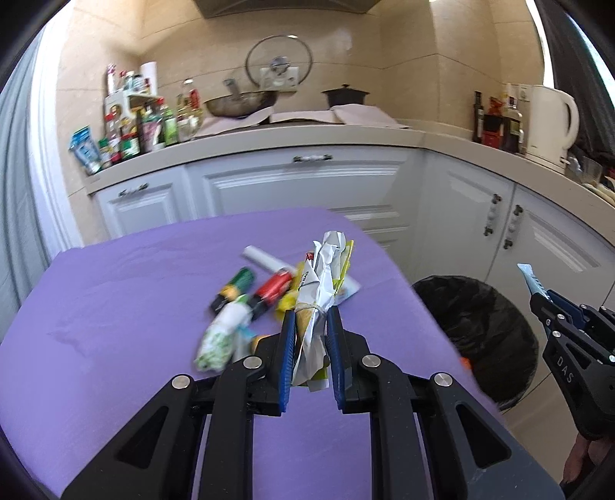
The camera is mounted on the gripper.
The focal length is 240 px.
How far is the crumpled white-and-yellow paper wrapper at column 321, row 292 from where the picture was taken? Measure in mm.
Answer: 122 mm or so.
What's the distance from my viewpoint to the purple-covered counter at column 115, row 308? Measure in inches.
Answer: I'd estimate 9.5 in.
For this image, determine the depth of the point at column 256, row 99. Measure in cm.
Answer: It's about 69.7 cm away.
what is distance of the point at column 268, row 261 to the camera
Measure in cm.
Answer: 31.6 cm.
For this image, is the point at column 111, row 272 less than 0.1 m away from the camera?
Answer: No
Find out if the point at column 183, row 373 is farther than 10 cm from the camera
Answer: Yes
